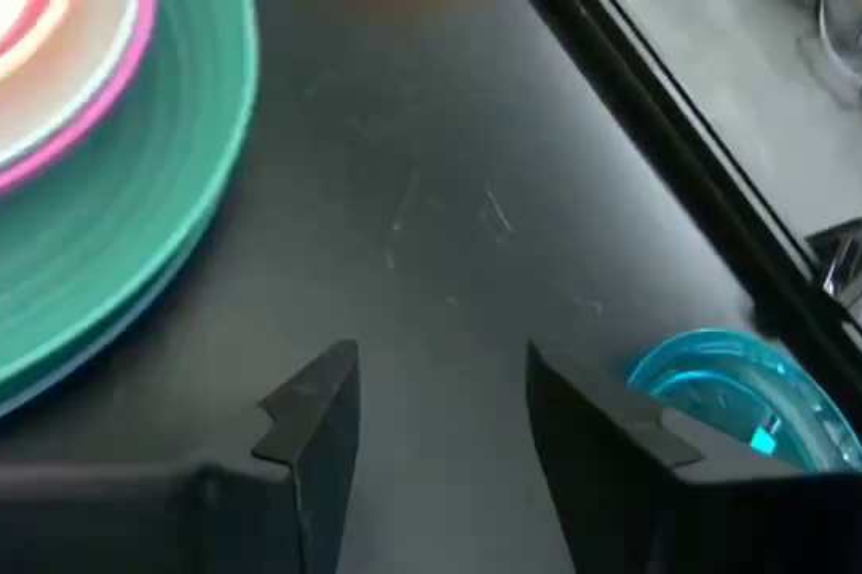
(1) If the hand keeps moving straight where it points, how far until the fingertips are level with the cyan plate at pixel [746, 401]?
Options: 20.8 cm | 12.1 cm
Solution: 12.1 cm
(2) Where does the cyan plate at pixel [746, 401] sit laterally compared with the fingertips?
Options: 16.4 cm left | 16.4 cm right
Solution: 16.4 cm right
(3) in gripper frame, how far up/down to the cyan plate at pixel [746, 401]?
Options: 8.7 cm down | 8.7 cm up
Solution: 8.7 cm down
